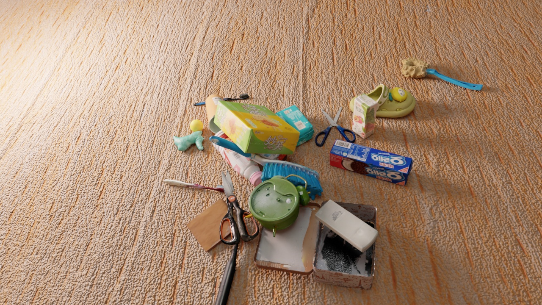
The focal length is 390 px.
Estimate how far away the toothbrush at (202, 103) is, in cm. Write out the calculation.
Opposite edges: (195, 105), (249, 95)
Physical span parallel to the image plane ≈ 18.2 cm
Span in pixels = √((249 − 195)² + (105 − 95)²) = 55 px
Distance = focal length × physical span / span in pixels = 390 × 18.2 / 55 = 129.1 cm
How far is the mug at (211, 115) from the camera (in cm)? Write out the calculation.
Opposite edges: (217, 94), (213, 132)
Physical span parallel to the image plane ≈ 12.0 cm
Span in pixels = √((217 − 213)² + (132 − 94)²) = 38 px
Distance = focal length × physical span / span in pixels = 390 × 12.0 / 38 = 123.2 cm
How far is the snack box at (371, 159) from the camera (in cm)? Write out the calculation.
Opposite edges: (330, 150), (409, 172)
Physical span parallel to the image plane ≈ 21.5 cm
Span in pixels = √((409 − 330)² + (172 − 150)²) = 82 px
Distance = focal length × physical span / span in pixels = 390 × 21.5 / 82 = 102.3 cm
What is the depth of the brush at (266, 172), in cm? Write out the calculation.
Opposite edges: (209, 139), (321, 186)
Physical span parallel to the image plane ≈ 31.3 cm
Span in pixels = √((321 − 209)² + (186 − 139)²) = 121 px
Distance = focal length × physical span / span in pixels = 390 × 31.3 / 121 = 100.9 cm
